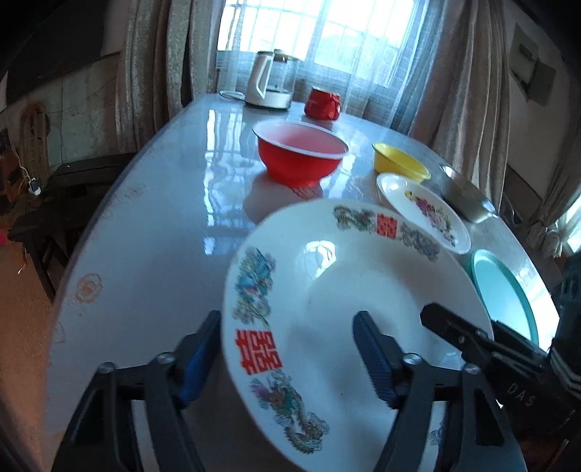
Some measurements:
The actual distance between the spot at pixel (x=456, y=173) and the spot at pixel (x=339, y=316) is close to 475 mm.
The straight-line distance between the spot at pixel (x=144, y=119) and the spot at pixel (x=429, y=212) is 1187 mm.
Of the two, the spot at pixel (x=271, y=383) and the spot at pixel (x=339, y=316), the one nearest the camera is the spot at pixel (x=271, y=383).
